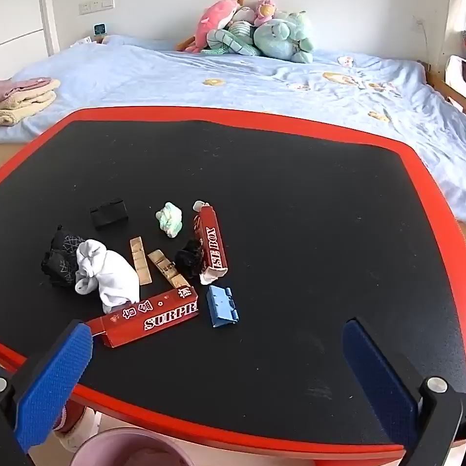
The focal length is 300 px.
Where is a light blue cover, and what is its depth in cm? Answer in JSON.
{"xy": [465, 186], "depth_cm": 49.1}
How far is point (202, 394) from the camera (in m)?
0.193
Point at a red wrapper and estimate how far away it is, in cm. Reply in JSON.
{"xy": [140, 319], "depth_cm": 22.2}
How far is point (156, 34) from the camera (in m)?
1.430
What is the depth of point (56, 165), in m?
0.419
